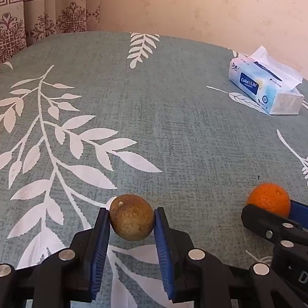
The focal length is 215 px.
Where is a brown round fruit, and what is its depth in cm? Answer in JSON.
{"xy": [131, 216], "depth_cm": 10.9}
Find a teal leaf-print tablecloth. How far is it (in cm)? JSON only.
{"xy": [98, 103], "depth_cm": 25.2}
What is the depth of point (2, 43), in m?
0.372
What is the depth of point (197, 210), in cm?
16.2
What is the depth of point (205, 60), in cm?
38.3
